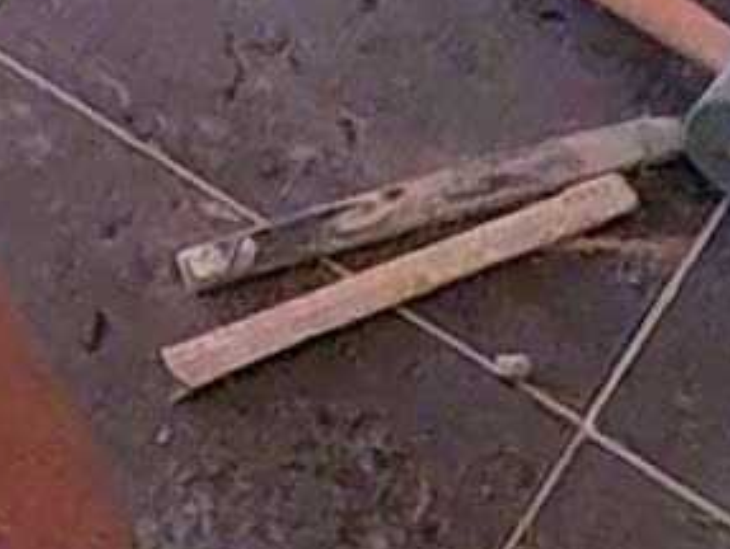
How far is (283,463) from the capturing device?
560mm

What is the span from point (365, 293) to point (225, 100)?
0.354 ft

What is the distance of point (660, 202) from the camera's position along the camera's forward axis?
0.634 m

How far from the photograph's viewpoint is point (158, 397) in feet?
1.843

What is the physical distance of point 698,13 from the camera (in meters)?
0.654

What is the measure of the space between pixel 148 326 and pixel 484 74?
0.189m

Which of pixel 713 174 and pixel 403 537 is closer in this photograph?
pixel 403 537

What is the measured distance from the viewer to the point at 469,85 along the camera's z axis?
2.148 ft

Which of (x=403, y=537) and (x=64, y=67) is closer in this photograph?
(x=403, y=537)

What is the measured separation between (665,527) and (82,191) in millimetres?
253

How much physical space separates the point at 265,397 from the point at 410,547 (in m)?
0.075

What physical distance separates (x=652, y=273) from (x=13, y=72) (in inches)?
10.67

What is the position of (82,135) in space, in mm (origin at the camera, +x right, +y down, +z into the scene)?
(-115, -56, 614)

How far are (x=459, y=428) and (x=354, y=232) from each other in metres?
0.086

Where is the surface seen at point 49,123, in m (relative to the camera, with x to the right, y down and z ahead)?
(-0.129, -0.062, 0.616)

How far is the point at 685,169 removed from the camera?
0.638 m

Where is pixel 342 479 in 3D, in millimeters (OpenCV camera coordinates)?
(-9, 74, 560)

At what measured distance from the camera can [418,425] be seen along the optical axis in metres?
0.574

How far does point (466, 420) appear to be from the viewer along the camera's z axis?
1.899 feet

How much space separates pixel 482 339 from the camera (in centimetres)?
59.3

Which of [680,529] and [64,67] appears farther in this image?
[64,67]
